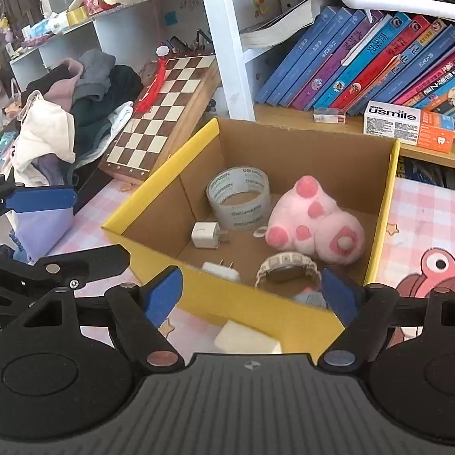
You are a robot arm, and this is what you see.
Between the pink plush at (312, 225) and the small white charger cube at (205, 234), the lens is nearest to the pink plush.
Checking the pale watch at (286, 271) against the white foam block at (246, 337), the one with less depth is the white foam block.
